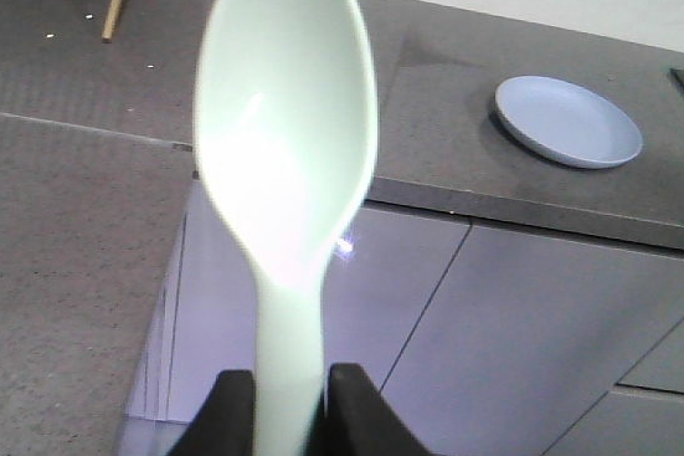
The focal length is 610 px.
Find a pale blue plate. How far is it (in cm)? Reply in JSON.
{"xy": [569, 118], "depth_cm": 98.3}
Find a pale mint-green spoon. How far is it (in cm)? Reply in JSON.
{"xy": [288, 145], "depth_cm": 15.3}
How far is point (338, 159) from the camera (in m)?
0.147
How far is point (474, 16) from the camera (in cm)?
122.1
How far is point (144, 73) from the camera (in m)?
0.871
